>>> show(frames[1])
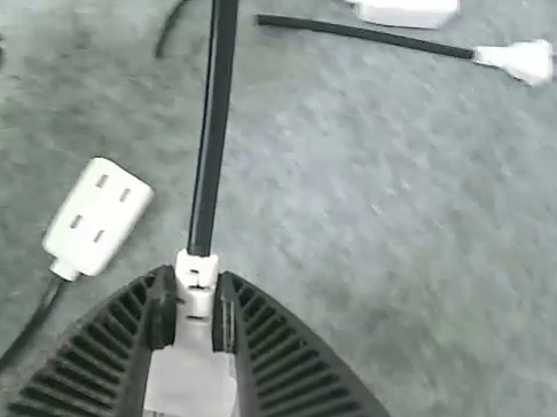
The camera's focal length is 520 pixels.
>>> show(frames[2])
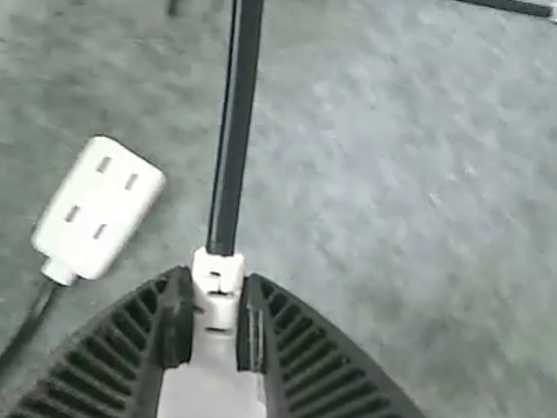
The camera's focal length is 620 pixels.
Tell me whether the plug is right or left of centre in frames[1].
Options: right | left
left
